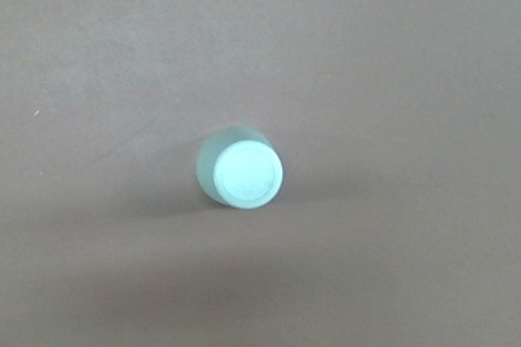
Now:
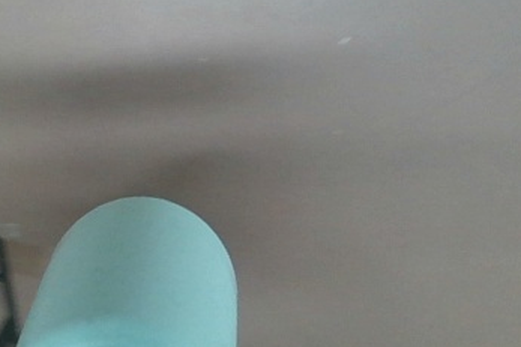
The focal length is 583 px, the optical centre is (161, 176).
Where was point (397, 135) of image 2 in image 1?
[77, 175]
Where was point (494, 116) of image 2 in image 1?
[140, 160]
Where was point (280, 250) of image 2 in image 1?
[8, 259]
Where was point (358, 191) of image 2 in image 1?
[56, 215]
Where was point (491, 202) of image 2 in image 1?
[149, 219]
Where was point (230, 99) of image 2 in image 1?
out of view
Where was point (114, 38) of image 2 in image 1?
out of view
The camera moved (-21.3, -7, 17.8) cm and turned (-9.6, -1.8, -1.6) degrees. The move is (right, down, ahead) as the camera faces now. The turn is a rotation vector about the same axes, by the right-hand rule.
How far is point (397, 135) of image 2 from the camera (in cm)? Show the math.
Same point in image 1: (77, 175)
Lens distortion: small
Corrected for the turn = (77, 175) rotated by (9.6, 1.8, 1.6) degrees = (96, 74)
Parallax in x = 96 - 397 = -301 px
Pixels from centre = 96 - 161 = -65 px
Depth = (focal length * move right - pixels from centre * move ahead) / parallax = (583 * (-21.3) - (-65) * 17.8) / (-301) = (-12417.9 - (-1157)) / (-301) = -11260.9 / (-301) = 37.4 cm
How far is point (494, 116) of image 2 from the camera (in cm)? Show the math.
Same point in image 1: (140, 160)
Lens distortion: small
Corrected for the turn = (140, 160) rotated by (9.6, 1.8, 1.6) degrees = (160, 61)
Parallax in x = 160 - 494 = -334 px
Pixels from centre = 160 - 161 = -1 px
Depth = (focal length * move right - pixels from centre * move ahead) / parallax = (583 * (-21.3) - (-1) * 17.8) / (-334) = (-12417.9 - (-17.8)) / (-334) = -12400.1 / (-334) = 37.1 cm
